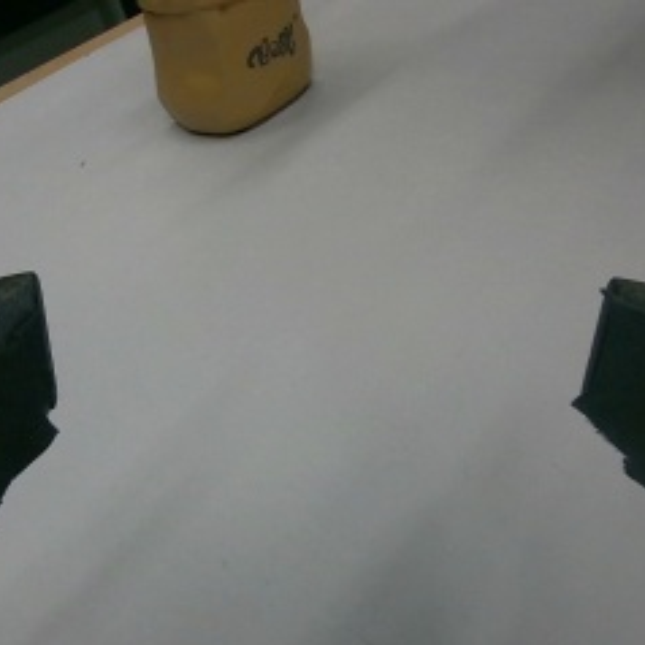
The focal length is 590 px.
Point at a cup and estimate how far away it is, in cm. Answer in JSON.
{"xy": [231, 63], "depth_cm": 27.3}
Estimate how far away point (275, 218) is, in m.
0.24
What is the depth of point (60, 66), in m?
0.49
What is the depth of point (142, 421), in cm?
18.0
